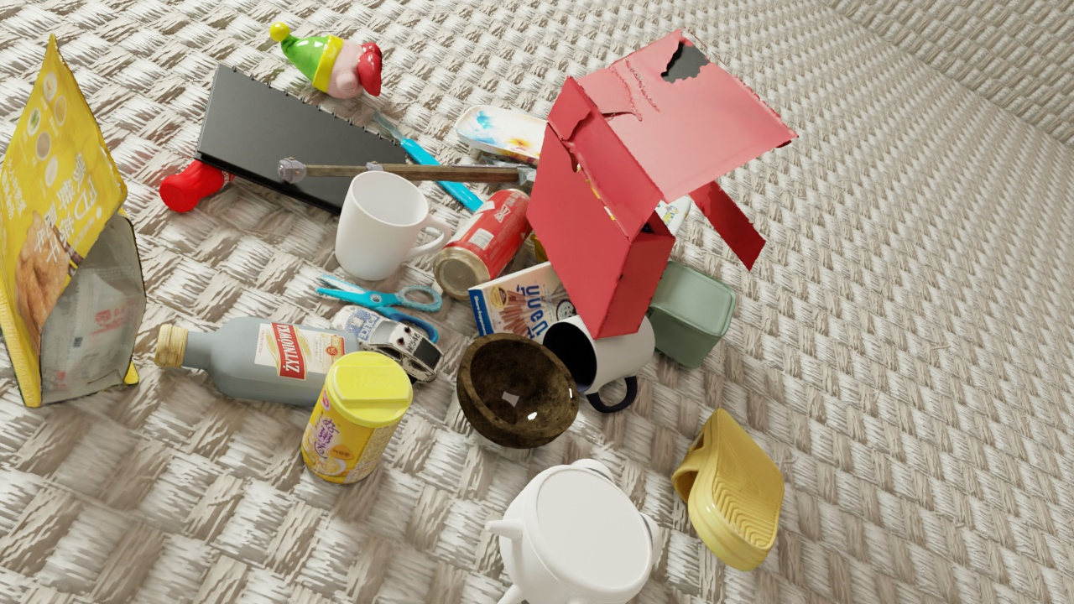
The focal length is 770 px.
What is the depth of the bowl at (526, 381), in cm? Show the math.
Opposite edges: (456, 391), (578, 391)
Actual size across the view: about 11.7 cm
Size in the image = 578 - 456 = 122 px
Depth = focal length * actual size / size in the image = 770 * 11.7 / 122 = 73.8 cm
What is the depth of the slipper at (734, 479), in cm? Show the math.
Opposite edges: (688, 448), (775, 541)
Actual size across the view: about 12.5 cm
Size in the image = sqrt((775 - 688)^2 + (541 - 448)^2) = 127 px
Depth = focal length * actual size / size in the image = 770 * 12.5 / 127 = 75.8 cm
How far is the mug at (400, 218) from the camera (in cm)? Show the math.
Opposite edges: (336, 229), (451, 229)
Actual size across the view: about 12.0 cm
Size in the image = 451 - 336 = 115 px
Depth = focal length * actual size / size in the image = 770 * 12.0 / 115 = 80.3 cm
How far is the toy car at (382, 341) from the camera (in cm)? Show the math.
Opposite edges: (338, 311), (435, 377)
Actual size across the view: about 11.2 cm
Size in the image = sqrt((435 - 338)^2 + (377 - 311)^2) = 117 px
Depth = focal length * actual size / size in the image = 770 * 11.2 / 117 = 73.7 cm
